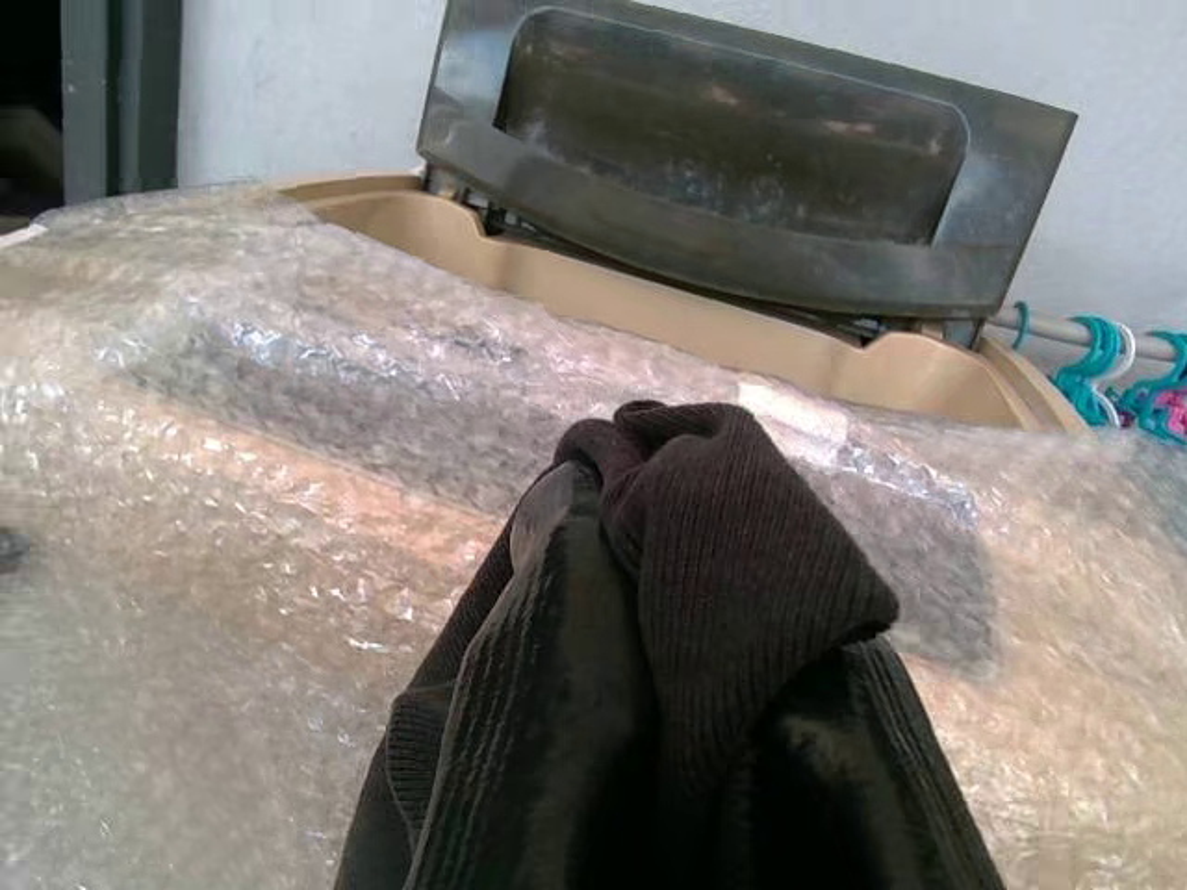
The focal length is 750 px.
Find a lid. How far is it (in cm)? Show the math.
Position in the image: (714, 156)
Edge pixels: (431, 87), (1027, 233)
Size in the image = sqrt((1027 - 431)**2 + (233 - 87)**2) = 614 px
True size ~ 42.8 cm
Depth = focal length * true size / size in the image = 750 * 42.8 / 614 = 52.3 cm
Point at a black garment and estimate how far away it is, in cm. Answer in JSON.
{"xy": [640, 566], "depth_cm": 6.3}
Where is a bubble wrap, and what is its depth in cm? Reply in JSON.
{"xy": [279, 431], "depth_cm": 24.3}
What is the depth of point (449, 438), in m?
0.243
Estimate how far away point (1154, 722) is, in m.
0.207
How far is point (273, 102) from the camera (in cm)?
75.9
